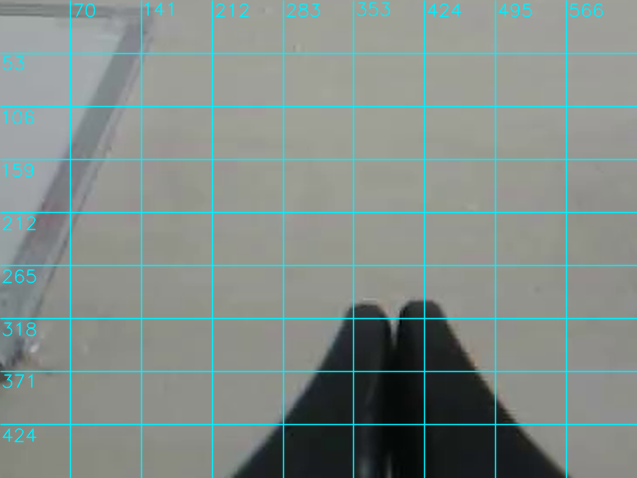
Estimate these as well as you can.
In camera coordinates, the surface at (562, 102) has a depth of 49.3 cm.
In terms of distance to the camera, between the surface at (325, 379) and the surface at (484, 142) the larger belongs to the surface at (484, 142).
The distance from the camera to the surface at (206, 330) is 36.6 cm.
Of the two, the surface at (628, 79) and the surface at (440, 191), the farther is the surface at (628, 79).
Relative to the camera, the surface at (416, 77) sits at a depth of 51.5 cm.
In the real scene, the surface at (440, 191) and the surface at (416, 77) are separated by 11.2 cm, point to point.
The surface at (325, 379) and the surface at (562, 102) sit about 43.2 cm from each other.
